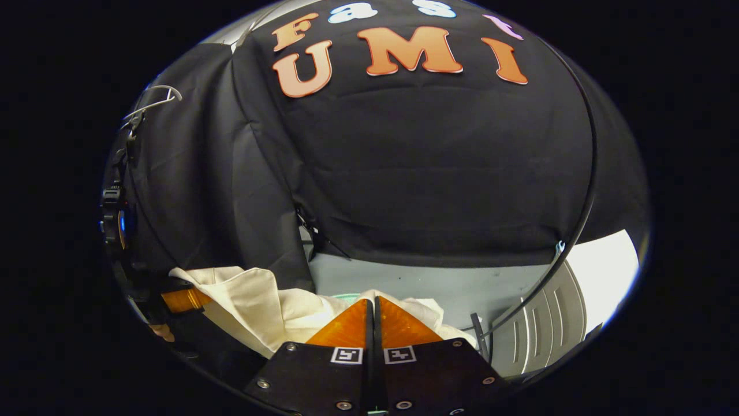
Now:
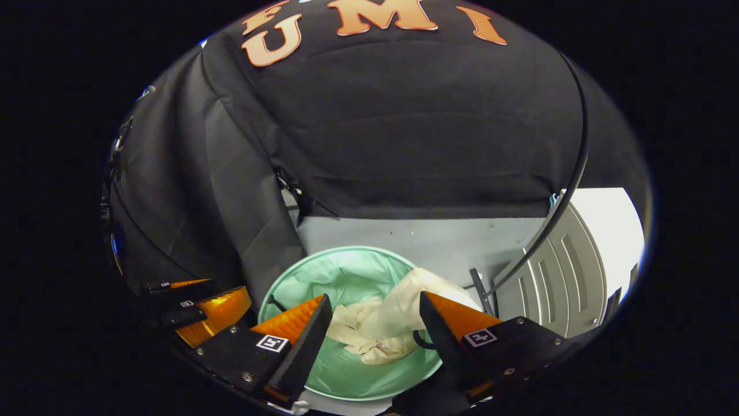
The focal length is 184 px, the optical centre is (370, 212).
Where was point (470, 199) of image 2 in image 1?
[479, 248]
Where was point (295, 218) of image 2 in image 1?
[309, 253]
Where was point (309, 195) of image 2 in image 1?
[325, 234]
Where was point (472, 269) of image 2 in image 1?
[473, 313]
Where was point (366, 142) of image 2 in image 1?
[386, 191]
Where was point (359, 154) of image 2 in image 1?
[378, 202]
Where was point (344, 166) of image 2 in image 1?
[362, 211]
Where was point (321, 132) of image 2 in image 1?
[344, 177]
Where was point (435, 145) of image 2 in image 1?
[449, 198]
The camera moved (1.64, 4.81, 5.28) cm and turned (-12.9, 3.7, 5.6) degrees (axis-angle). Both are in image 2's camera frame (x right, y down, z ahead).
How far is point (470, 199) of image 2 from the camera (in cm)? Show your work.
Match in image 1: (479, 248)
Lens distortion: too large to triangulate
Estimated depth ~ 95.0 cm
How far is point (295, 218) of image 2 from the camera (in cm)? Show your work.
Match in image 1: (309, 253)
Lens distortion: too large to triangulate
Estimated depth ~ 118.9 cm
